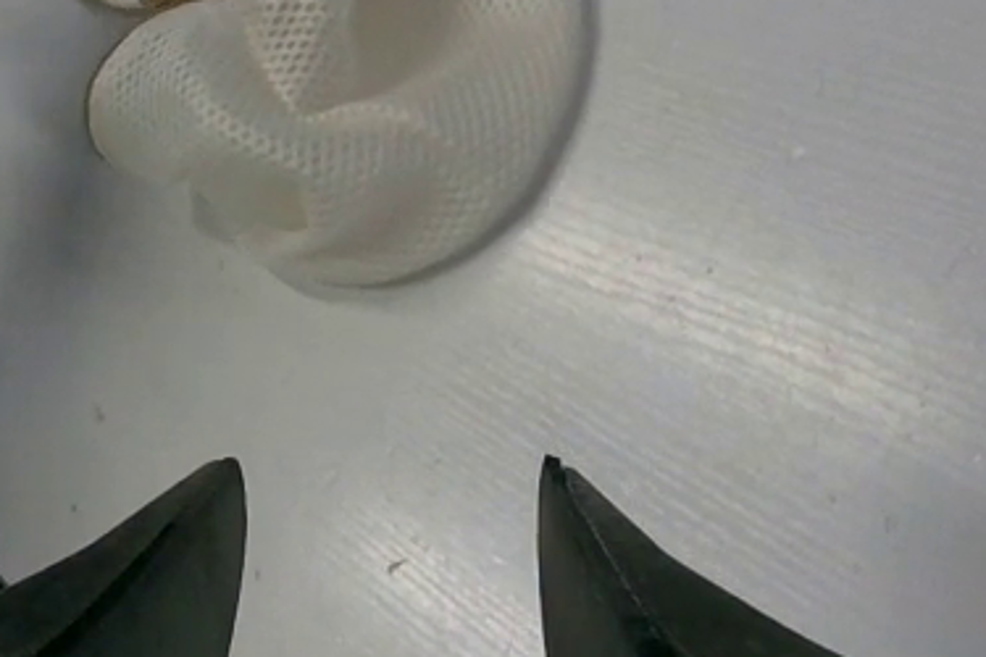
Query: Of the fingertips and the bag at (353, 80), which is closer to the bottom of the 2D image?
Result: The fingertips.
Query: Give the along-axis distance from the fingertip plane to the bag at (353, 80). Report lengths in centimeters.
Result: 21.1 cm.
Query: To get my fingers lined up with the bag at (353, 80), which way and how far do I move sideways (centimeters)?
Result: 2.0 cm to the left.
